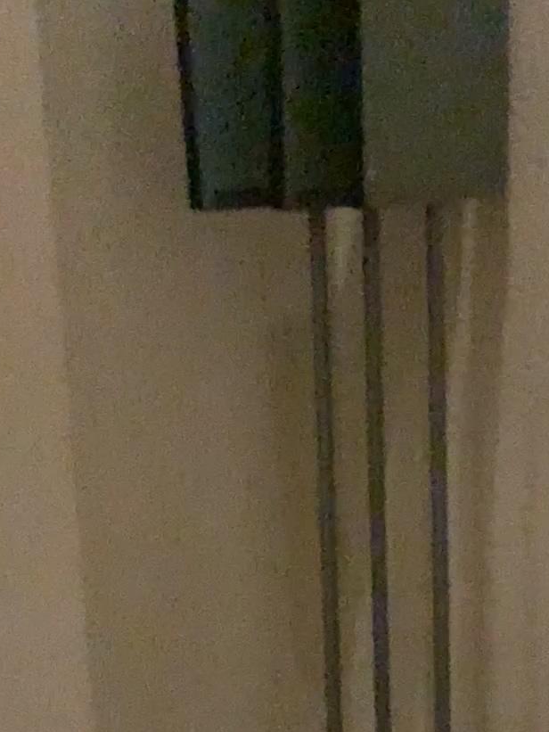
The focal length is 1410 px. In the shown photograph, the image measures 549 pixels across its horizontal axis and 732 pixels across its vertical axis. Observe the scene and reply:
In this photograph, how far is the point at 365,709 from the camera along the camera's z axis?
2.29m

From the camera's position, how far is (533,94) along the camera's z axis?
6.61ft

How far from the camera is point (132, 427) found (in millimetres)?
1926

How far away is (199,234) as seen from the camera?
6.74ft

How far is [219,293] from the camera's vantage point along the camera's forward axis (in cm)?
207

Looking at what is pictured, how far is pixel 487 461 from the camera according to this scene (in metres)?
2.15

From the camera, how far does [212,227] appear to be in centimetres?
205

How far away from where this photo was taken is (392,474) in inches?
87.1
